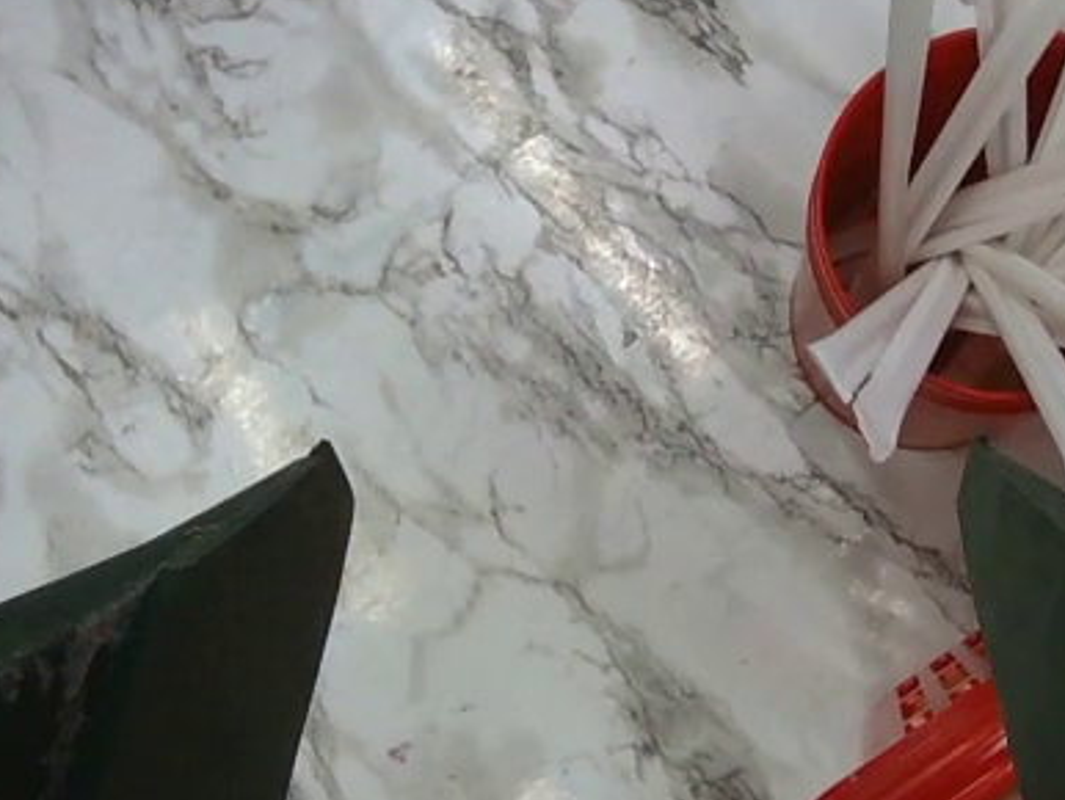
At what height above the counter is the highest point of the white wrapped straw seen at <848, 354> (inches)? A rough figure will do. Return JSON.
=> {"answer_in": 8}
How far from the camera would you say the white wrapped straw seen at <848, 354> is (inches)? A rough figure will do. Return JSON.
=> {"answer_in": 10}
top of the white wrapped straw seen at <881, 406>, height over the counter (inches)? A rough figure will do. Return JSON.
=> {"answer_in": 8}
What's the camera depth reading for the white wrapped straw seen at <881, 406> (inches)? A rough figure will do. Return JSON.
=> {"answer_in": 9}
